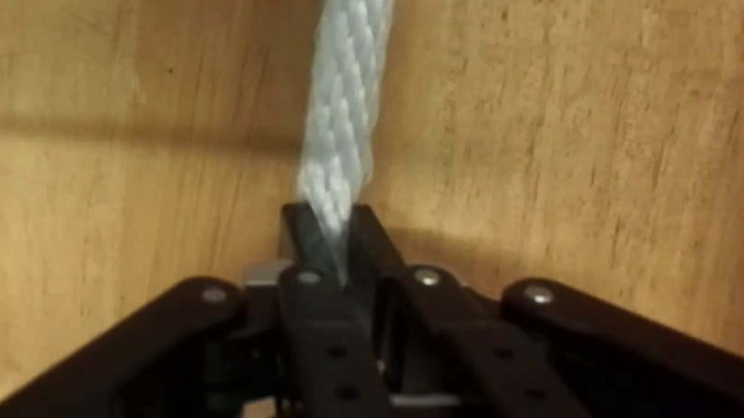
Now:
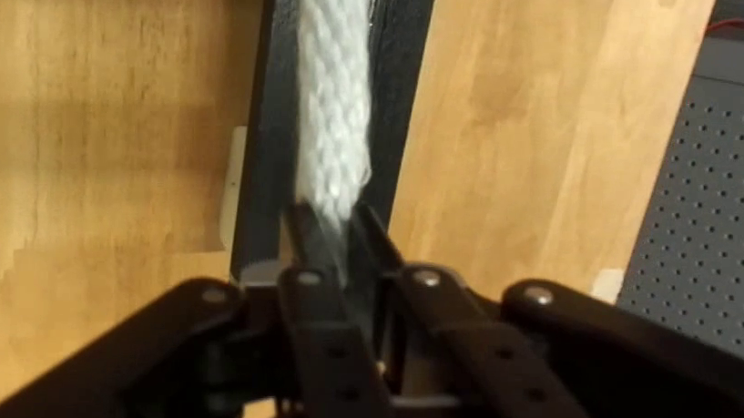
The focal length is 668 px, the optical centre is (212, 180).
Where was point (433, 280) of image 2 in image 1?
on the gripper
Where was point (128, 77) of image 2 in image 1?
hidden
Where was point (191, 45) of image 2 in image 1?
[702, 270]
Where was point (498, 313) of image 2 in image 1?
on the gripper
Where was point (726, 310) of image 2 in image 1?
out of view
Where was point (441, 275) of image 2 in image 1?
on the gripper
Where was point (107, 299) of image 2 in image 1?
out of view
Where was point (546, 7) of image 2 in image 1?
out of view
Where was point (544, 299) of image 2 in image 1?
on the gripper
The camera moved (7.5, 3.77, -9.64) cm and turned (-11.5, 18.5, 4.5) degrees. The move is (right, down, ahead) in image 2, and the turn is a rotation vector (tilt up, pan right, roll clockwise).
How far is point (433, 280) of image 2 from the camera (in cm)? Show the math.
In image 1: it moves with the camera, so can't triangulate
Depth by eye ≈ 12.6 cm
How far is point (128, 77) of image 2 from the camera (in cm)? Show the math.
In image 1: hidden, so can't triangulate
Depth by eye ≈ 29.9 cm
